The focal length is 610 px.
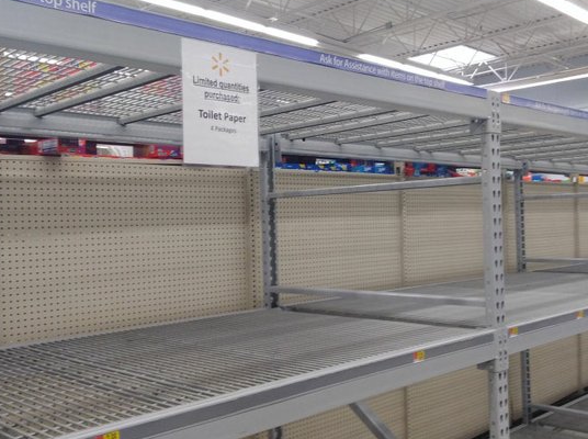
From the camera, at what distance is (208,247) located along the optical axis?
104 inches

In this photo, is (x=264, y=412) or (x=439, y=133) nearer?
(x=264, y=412)

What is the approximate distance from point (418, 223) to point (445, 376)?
958 millimetres

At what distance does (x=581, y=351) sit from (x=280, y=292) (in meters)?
3.36

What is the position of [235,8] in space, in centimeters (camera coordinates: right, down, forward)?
(-97, -350, 1022)

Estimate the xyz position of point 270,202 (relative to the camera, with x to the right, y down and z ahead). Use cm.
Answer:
(-10, -8, 277)

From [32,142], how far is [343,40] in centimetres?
914

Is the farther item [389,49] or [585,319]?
[389,49]

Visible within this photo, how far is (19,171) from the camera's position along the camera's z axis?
2.14m

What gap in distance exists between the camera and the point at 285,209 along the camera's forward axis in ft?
9.60

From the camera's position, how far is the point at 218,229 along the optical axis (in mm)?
2690

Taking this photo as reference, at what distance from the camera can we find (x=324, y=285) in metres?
3.06

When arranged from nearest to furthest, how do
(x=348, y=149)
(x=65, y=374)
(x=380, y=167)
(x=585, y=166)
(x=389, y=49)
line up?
(x=65, y=374) < (x=348, y=149) < (x=380, y=167) < (x=585, y=166) < (x=389, y=49)

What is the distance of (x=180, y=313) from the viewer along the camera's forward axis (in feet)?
8.32

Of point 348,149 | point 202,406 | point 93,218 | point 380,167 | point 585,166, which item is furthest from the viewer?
point 585,166

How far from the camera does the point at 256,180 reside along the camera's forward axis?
2.83 m

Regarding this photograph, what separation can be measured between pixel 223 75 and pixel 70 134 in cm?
105

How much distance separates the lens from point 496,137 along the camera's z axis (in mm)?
1998

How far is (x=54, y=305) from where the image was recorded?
220 cm

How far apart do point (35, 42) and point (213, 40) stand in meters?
0.36

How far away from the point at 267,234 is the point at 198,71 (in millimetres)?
1523

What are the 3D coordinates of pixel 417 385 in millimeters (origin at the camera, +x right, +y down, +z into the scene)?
(711, 957, 3477)

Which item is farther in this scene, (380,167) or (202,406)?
(380,167)
